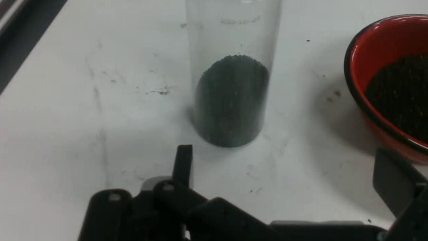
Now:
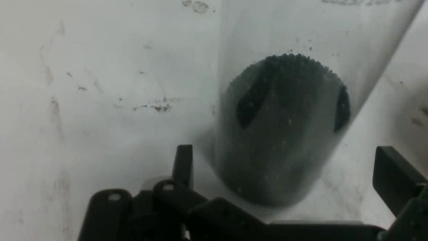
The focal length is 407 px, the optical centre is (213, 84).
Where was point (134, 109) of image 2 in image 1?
[146, 94]
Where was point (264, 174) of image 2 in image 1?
[220, 123]
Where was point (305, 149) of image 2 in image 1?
[238, 105]
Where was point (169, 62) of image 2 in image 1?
[169, 64]
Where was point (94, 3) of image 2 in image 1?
[120, 27]
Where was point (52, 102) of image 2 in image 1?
[94, 89]
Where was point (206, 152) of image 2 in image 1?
[191, 118]
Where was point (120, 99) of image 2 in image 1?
[137, 87]
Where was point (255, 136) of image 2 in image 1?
[210, 98]
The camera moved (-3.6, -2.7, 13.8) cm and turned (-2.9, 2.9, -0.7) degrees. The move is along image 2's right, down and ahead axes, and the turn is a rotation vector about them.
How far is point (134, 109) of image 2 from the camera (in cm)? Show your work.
Match in image 1: (146, 94)
Lens distortion: small
Without the rotation = (146, 94) rotated by (2.9, -2.9, 0.7) degrees = (125, 72)
Parallax in y = 72 - 109 = -37 px
Pixels from centre = 72 - 84 = -12 px
Depth = (focal length * move down - pixels from centre * move ahead) / parallax = (407 * (-2.7) - (-12) * 13.8) / (-37) = (-1098.9 - (-165.6)) / (-37) = -933.3 / (-37) = 25.2 cm
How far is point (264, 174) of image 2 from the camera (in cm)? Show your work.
Match in image 1: (220, 123)
Lens distortion: small
Without the rotation = (220, 123) rotated by (2.9, -2.9, 0.7) degrees = (199, 102)
Parallax in y = 102 - 174 = -72 px
Pixels from centre = 102 - 84 = 18 px
Depth = (focal length * move down - pixels from centre * move ahead) / parallax = (407 * (-2.7) - 18 * 13.8) / (-72) = (-1098.9 - 248.4) / (-72) = -1347.3 / (-72) = 18.7 cm
